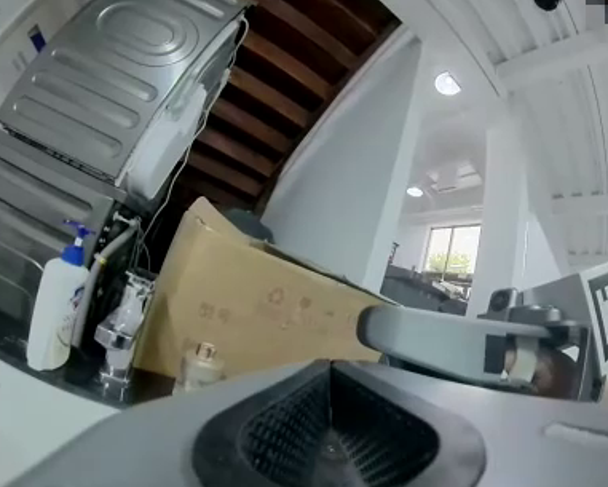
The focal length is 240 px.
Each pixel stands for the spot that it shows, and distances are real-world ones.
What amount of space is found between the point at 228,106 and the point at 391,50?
129.4cm

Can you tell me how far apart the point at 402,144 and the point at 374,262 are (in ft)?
1.815

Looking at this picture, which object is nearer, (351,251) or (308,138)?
(351,251)

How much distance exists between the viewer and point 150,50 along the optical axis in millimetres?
565

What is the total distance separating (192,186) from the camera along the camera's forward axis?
2.219 metres

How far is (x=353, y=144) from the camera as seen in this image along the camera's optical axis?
135.7cm

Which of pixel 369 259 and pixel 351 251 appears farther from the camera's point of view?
pixel 351 251

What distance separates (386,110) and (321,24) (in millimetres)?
834

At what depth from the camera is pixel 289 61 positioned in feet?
4.787

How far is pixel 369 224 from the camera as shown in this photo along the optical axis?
94.5 centimetres

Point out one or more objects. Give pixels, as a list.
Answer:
- tall grey metal machine (123, 79)
- bottle (56, 318)

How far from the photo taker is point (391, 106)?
1.151m

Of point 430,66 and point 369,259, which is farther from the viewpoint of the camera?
point 430,66

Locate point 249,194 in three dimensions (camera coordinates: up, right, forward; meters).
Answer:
(0.474, -0.524, 2.278)

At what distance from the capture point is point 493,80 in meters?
1.123

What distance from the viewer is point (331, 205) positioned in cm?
129.0

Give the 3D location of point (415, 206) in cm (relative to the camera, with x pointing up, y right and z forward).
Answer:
(67.3, 200.6, 402.5)

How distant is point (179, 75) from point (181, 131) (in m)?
0.180
